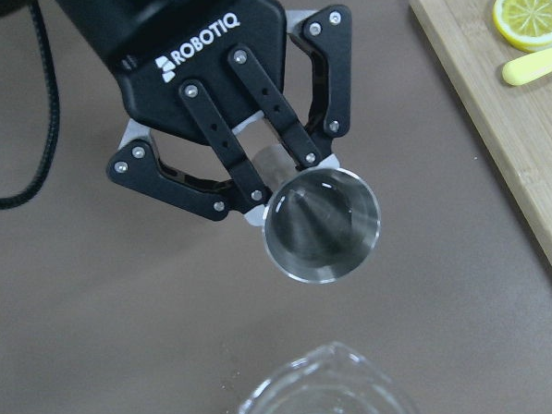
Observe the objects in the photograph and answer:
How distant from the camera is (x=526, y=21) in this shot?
35.1 cm

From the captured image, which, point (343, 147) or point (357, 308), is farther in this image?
point (343, 147)

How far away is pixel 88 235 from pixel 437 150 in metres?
0.299

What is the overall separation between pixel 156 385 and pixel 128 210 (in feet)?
0.464

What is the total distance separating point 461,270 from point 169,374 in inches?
9.61

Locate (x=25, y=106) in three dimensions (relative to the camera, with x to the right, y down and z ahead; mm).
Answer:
(-219, -88, 376)

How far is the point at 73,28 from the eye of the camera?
15.31 inches

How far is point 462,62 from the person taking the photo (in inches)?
13.99

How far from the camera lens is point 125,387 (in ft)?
1.081

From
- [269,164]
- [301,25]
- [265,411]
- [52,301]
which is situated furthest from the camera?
[52,301]

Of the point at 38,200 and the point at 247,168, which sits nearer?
the point at 247,168

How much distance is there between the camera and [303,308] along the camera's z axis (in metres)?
0.337

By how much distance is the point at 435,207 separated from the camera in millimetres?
349

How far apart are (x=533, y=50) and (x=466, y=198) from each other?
13.3 cm

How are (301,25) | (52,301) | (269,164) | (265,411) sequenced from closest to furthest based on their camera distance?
(301,25) < (269,164) < (265,411) < (52,301)

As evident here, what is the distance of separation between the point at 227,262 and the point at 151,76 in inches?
7.62

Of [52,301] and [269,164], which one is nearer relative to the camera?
[269,164]

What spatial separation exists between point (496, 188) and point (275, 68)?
24.8 centimetres

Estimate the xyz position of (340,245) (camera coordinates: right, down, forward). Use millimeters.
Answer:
(28, 16, 183)

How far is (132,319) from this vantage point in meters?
0.339

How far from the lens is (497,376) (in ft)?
1.062

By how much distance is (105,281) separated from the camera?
345 mm

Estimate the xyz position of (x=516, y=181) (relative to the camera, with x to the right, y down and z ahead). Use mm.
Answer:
(191, -20, 337)
